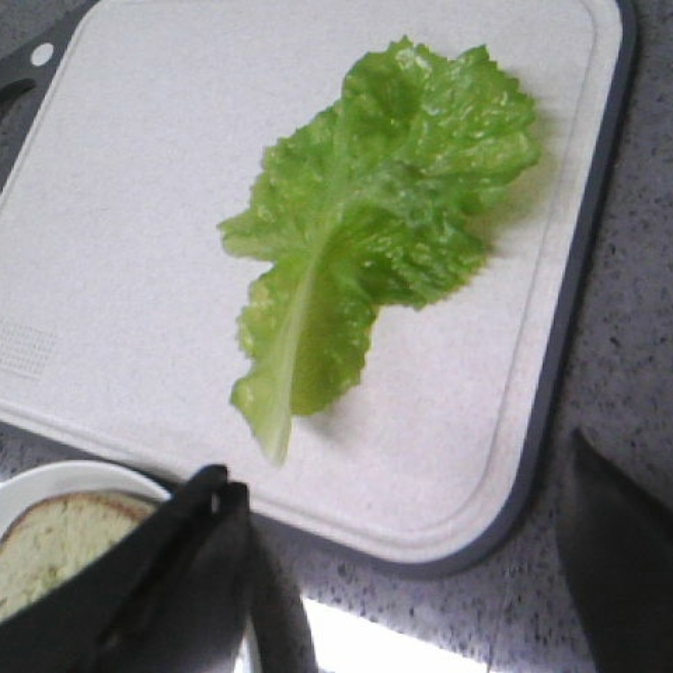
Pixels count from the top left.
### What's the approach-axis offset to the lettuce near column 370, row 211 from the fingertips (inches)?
6.0 inches

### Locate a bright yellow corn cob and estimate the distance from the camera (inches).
not in frame

